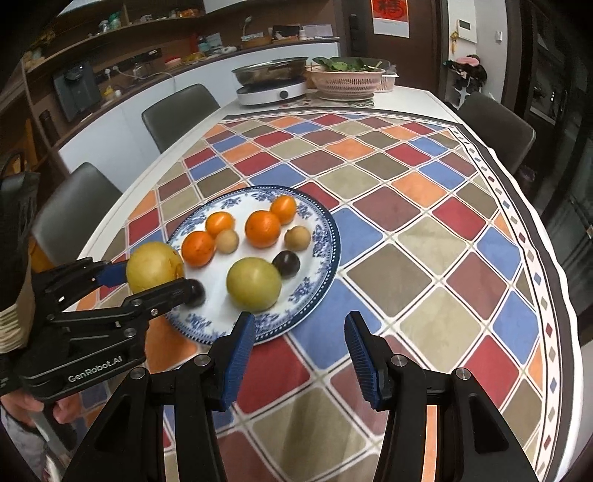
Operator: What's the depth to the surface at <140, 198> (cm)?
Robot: 38
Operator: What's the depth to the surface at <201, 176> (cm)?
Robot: 38
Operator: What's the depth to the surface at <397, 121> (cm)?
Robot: 45
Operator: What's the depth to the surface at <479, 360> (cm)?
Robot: 15
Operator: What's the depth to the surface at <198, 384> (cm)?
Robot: 6
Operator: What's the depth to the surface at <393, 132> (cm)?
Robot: 41
